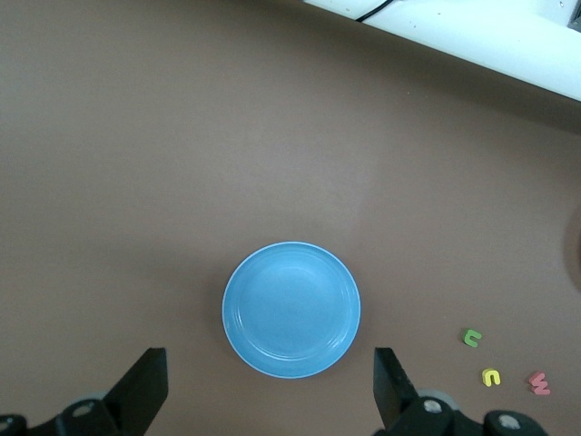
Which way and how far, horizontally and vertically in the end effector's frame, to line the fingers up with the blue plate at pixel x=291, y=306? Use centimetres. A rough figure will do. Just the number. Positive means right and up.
1, -9
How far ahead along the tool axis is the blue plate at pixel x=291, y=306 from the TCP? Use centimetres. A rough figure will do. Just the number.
35
